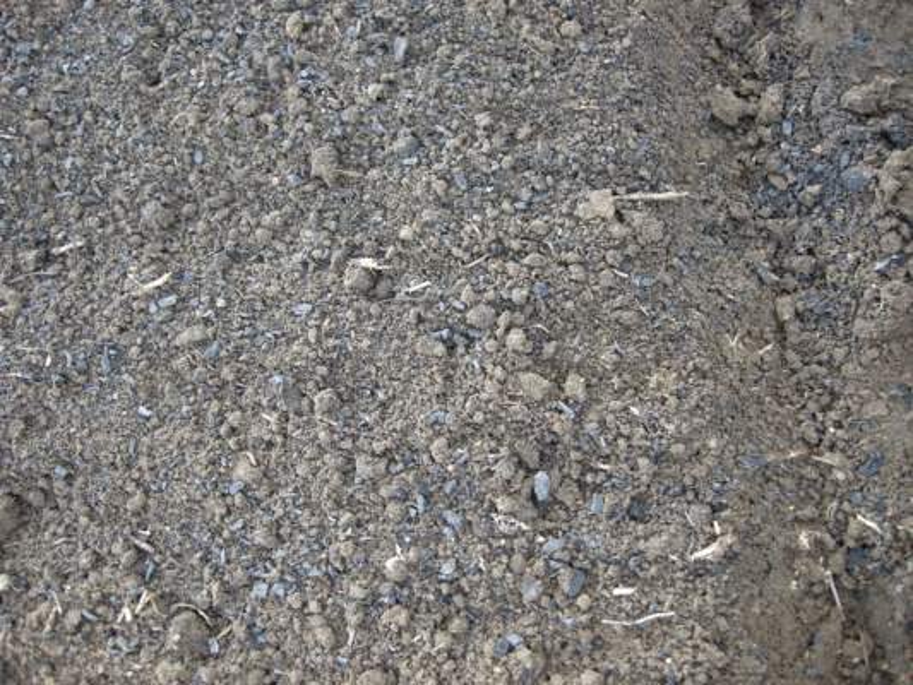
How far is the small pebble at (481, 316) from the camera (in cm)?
75.0
